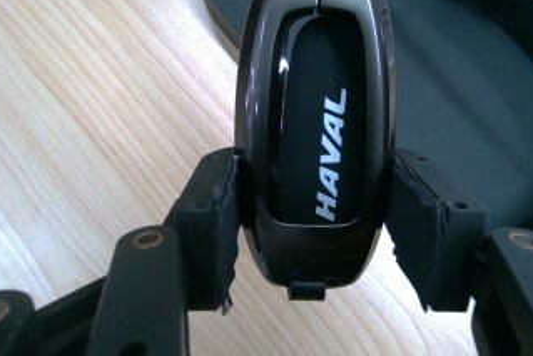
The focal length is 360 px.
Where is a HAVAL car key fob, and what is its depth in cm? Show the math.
Location: (314, 104)
Edges: (236, 127), (391, 127)
Span in the image = 391 − 236 = 155 px
Real span ≈ 3.9 cm
Distance = focal length × real span / span in the image = 360 × 3.9 / 155 = 9.1 cm
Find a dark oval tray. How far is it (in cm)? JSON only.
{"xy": [505, 114], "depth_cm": 23.8}
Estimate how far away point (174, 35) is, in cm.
24.0
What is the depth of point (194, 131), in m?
0.229
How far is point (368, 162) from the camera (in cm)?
8.9
